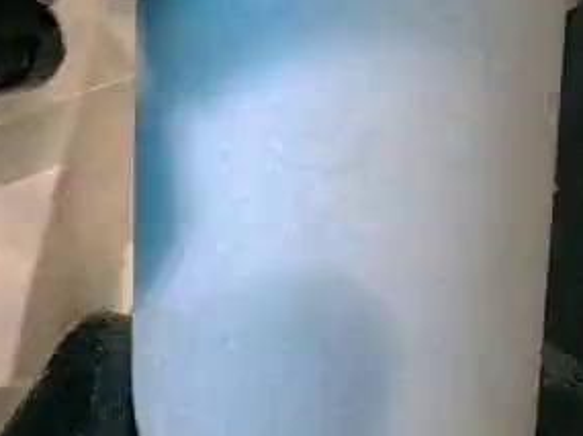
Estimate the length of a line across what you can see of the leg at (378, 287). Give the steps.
Physical size ≈ 4.1 cm
Opposite edges: (133, 284), (545, 290)
Size in the image = √((545 − 133)² + (290 − 284)²) = 412 px
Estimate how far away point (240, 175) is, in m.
0.07
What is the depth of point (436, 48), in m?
0.07
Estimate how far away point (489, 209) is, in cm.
7.3
